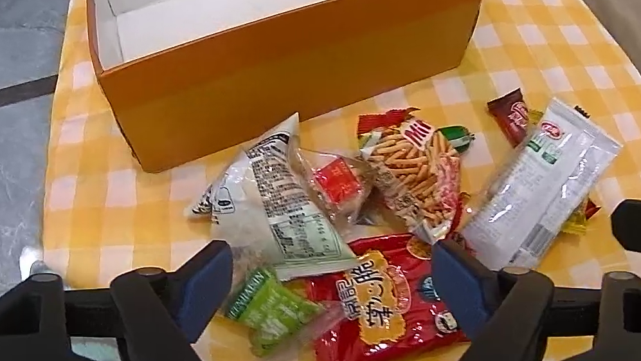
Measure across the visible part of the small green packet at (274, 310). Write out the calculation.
True size ≈ 4.2 cm
Opposite edges: (246, 279), (295, 334)
Size in pixels = √((295 − 246)² + (334 − 279)²) = 74 px
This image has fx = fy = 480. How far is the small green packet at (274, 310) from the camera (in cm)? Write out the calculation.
Distance = focal length × true size / size in pixels = 480 × 4.2 / 74 = 27.2 cm
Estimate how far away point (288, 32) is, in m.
0.304
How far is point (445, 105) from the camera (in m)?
0.401
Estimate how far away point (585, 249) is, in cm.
32.3
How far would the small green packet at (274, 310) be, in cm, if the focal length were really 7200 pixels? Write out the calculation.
Distance = focal length × true size / size in pixels = 7200 × 4.2 / 74 = 408.6 cm
